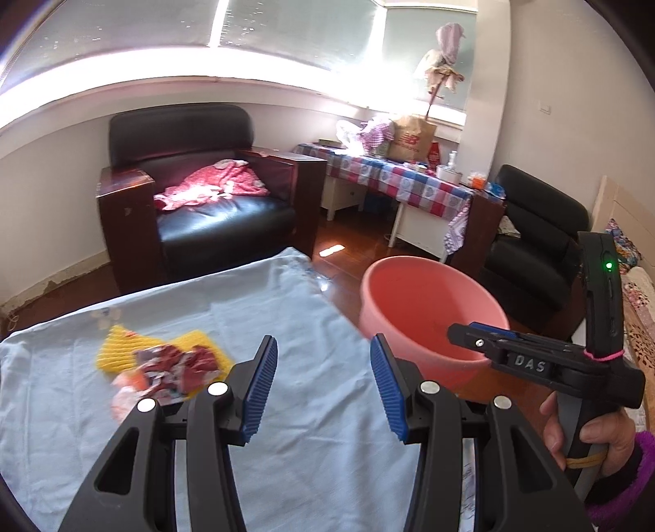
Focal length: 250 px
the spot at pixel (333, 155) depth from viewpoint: 1.61 meters
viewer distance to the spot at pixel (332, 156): 1.62 meters
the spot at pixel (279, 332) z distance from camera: 0.29 meters
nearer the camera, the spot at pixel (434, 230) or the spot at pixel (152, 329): The spot at pixel (152, 329)
